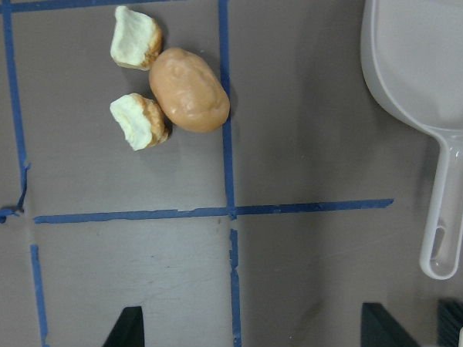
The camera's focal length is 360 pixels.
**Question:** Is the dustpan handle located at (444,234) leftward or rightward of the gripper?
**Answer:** right

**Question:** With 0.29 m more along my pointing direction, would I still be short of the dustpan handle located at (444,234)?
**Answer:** no

